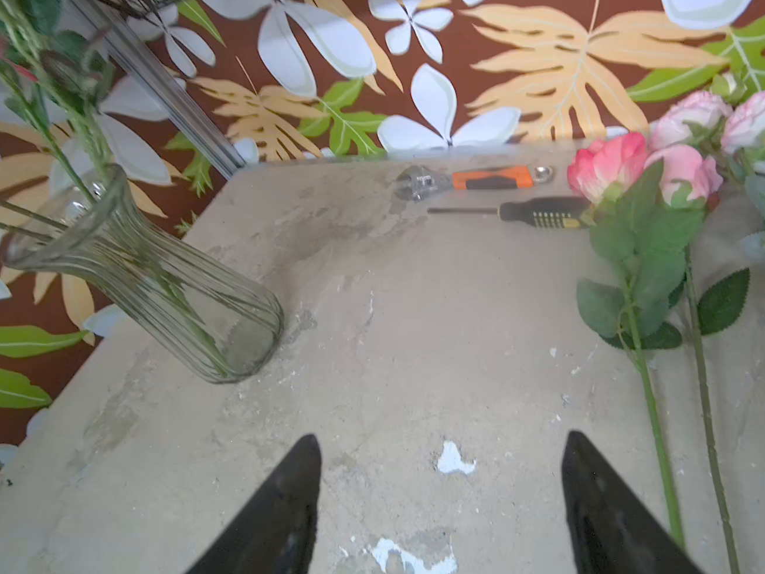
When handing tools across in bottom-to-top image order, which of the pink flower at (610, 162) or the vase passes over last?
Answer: the pink flower
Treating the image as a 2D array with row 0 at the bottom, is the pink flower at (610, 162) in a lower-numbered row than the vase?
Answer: no
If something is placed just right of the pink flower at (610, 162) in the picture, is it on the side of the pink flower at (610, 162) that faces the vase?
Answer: no
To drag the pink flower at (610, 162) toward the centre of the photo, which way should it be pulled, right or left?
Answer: left
